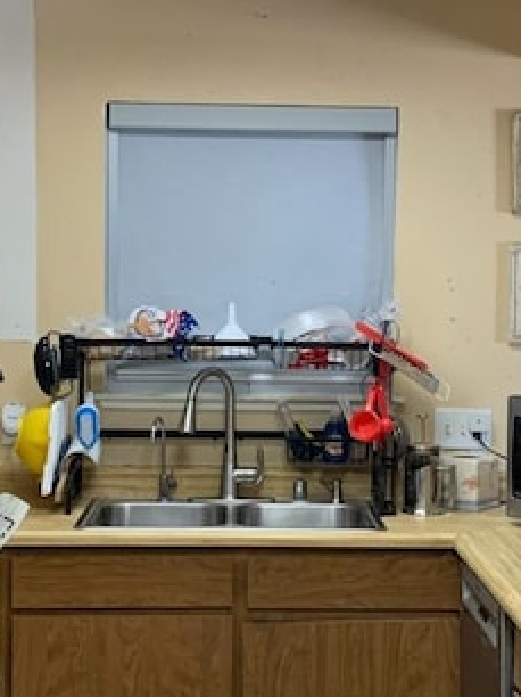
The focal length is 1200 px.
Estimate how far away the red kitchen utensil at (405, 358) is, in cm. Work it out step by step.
Endpoints: (354, 325), (446, 394)
True size ≈ 32.9 cm
Size in the image = sqrt((446 - 354)^2 + (394 - 325)^2) = 115 px
Distance from the camera = focal length * true size / size in the image = 1200 * 32.9 / 115 = 343.3 cm
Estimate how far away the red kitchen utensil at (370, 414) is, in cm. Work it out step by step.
Endpoints: (374, 378), (374, 447)
True size ≈ 19.4 cm
Size in the image = 447 - 378 = 69 px
Distance from the camera = focal length * true size / size in the image = 1200 * 19.4 / 69 = 337.4 cm
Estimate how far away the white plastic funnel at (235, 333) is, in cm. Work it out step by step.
Endpoints: (230, 301), (247, 359)
True size ≈ 17.5 cm
Size in the image = sqrt((247 - 230)^2 + (359 - 301)^2) = 60 px
Distance from the camera = focal length * true size / size in the image = 1200 * 17.5 / 60 = 350.0 cm
